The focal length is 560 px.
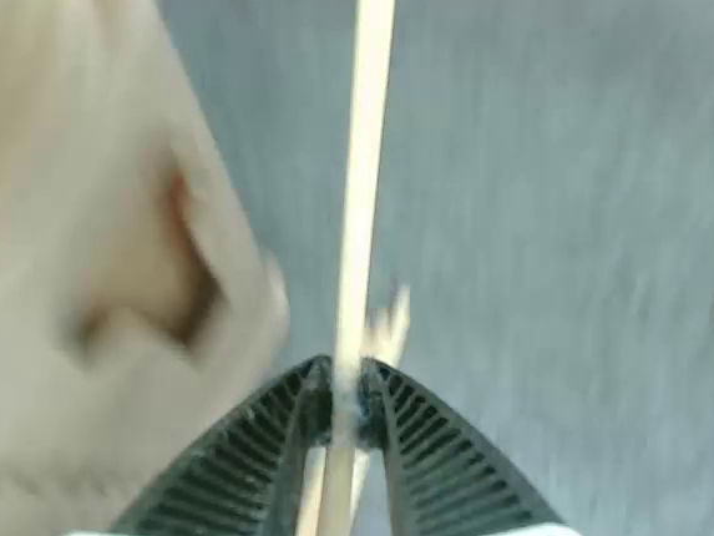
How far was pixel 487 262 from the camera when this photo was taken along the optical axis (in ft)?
0.832

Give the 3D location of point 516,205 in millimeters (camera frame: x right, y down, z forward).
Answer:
(76, -30, 263)

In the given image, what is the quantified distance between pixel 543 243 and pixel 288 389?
0.588 ft

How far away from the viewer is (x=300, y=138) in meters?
0.277

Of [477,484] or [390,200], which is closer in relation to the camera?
[477,484]

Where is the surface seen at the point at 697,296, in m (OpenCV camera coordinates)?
(0.153, 0.013, 0.246)

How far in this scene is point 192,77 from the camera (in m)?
0.290

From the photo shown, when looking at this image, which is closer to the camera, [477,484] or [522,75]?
[477,484]

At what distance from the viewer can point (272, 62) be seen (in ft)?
0.958

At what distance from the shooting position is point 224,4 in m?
0.304

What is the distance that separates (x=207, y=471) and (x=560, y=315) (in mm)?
192

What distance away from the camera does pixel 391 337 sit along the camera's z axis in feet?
0.796

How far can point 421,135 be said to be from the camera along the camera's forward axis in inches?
10.88

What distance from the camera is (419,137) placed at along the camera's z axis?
0.906 ft

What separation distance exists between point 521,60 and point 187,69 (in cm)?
17.2

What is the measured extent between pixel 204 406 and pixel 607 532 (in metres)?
0.160

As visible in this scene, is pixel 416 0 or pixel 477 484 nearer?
pixel 477 484

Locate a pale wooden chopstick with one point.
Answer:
(368, 156)
